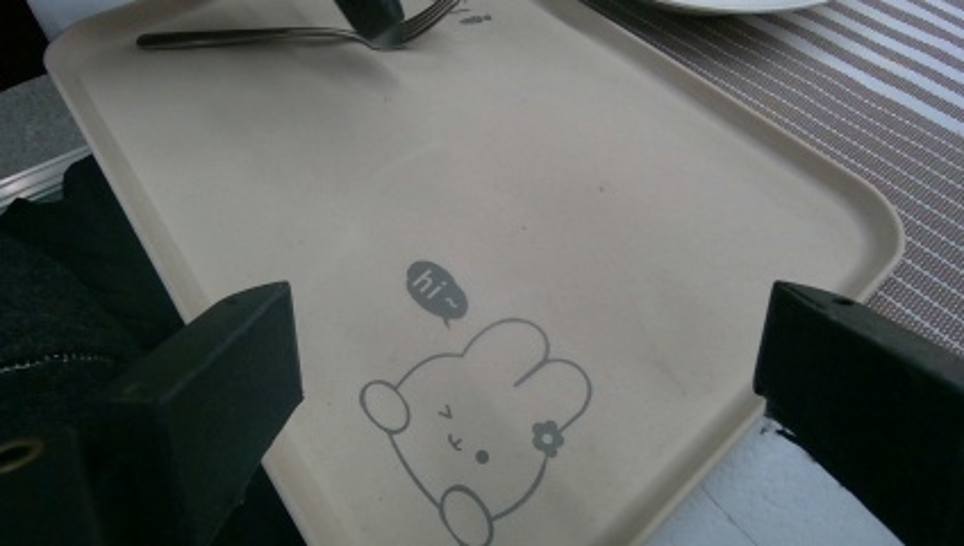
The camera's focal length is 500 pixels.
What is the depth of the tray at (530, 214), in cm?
20.4
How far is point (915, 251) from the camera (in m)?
0.220
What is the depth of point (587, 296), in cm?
20.4
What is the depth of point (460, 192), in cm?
23.2
